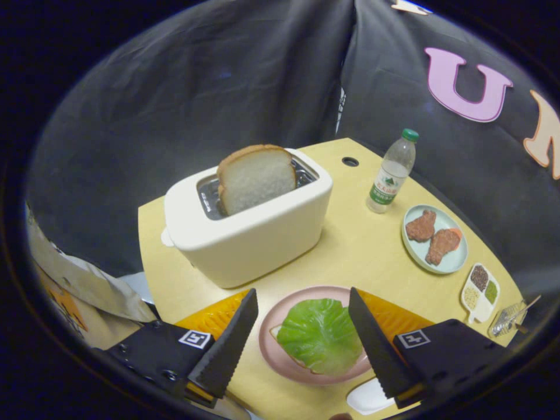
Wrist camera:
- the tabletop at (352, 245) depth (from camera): 359 mm
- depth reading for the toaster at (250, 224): 192 mm
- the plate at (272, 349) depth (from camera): 212 mm
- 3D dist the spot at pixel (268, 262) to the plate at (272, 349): 161 mm
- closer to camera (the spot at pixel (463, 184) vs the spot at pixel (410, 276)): the spot at pixel (410, 276)
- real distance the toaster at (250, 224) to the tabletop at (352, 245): 250 mm
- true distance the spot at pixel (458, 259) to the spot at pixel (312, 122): 762 mm
